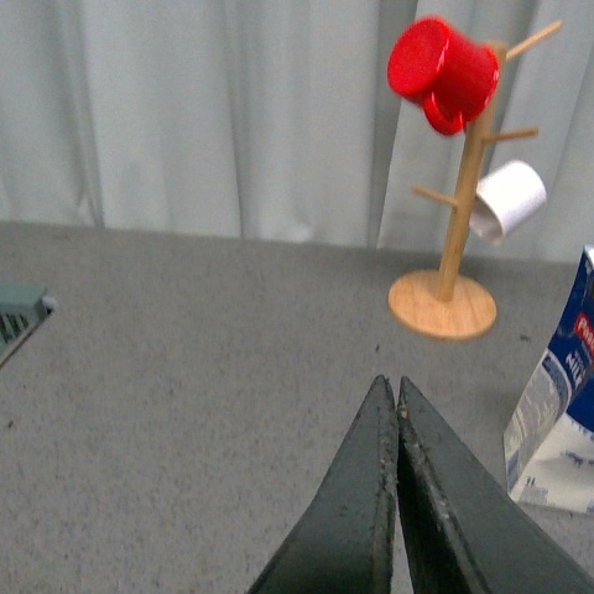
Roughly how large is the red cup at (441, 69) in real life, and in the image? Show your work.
True size ≈ 9.2 cm
Endpoints: (402, 34), (483, 108)
Size in the image = √((483 − 402)² + (108 − 34)²) = 110 px
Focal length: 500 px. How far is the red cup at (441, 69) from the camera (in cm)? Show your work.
Distance = focal length × true size / size in the image = 500 × 9.2 / 110 = 41.8 cm
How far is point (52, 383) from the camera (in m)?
0.465
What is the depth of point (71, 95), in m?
0.631
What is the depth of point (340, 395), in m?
0.473
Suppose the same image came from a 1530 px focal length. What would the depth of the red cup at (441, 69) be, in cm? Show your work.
Distance = focal length × true size / size in the image = 1530 × 9.2 / 110 = 128.0 cm
